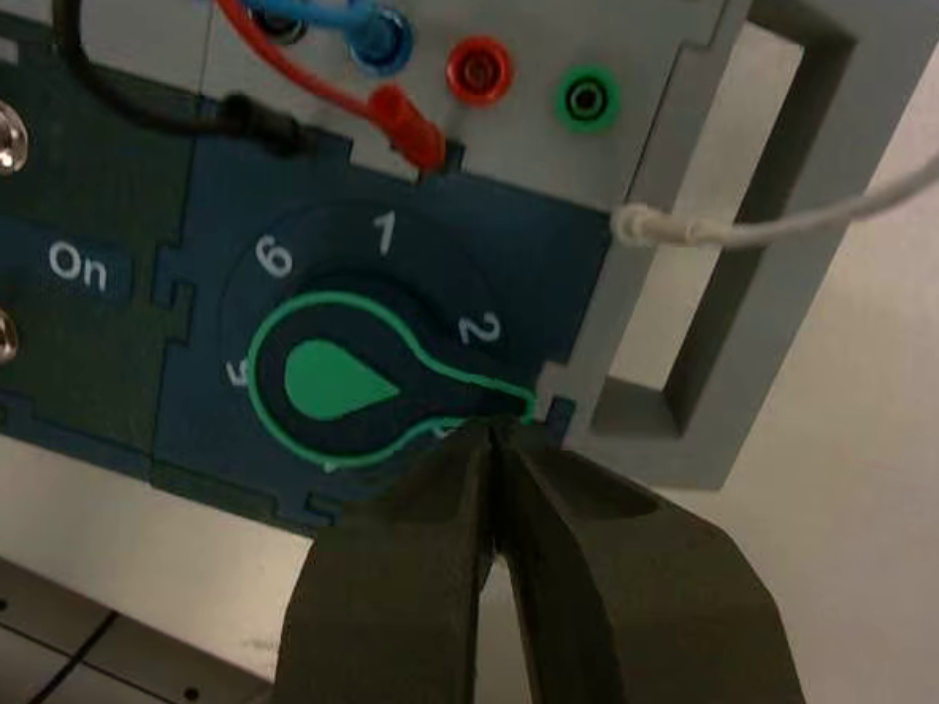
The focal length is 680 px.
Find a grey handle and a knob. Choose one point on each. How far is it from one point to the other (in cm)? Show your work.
Grey handle: at (725, 267), depth ≈ 16.4 cm
Knob: at (340, 382), depth ≈ 14.7 cm
Gap across the image ≈ 9.5 cm
Depth gap = 16.4 - 14.7 = 1.7 cm
Straight-line distance = sqrt(gap across the image^2 + depth gap^2) = sqrt(9.5^2 + 1.7^2) = 9.7 cm
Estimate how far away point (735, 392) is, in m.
0.16
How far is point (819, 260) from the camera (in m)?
0.15
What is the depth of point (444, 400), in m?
0.15
